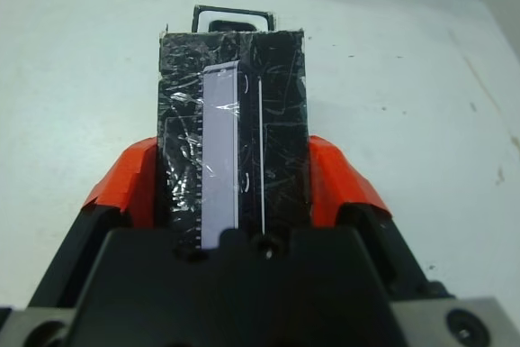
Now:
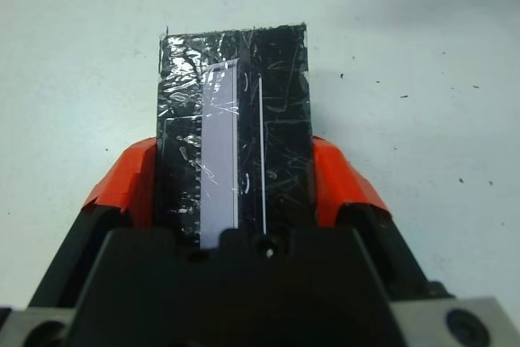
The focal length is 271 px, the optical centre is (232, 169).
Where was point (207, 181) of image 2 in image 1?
moved
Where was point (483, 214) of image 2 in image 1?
[372, 113]
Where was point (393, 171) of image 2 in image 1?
[319, 84]
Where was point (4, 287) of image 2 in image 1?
[45, 117]
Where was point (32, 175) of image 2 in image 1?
[74, 56]
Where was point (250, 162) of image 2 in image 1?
moved
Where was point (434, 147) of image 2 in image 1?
[347, 75]
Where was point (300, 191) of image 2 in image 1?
moved
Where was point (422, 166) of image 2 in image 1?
[338, 83]
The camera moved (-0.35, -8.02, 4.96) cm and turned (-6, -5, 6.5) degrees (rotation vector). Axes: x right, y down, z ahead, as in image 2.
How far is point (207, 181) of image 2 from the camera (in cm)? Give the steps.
In image 1: it moved, so can't triangulate
Depth: about 10.0 cm
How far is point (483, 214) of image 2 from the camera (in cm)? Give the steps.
In image 1: (372, 113)
Lens distortion: small
With the camera's turn undone = (372, 113) rotated by (6, 5, -6.5) degrees = (399, 61)
Parallax in y = 61 - 214 = -153 px
Pixels from centre = 61 - 169 = -108 px
Depth = (focal length * move down - pixels from centre * move ahead) / parallax = (271 * (-8.02) - (-108) * 4.96) / (-153) = (-2173.42 - (-535.68)) / (-153) = -1637.74 / (-153) = 10.7 cm
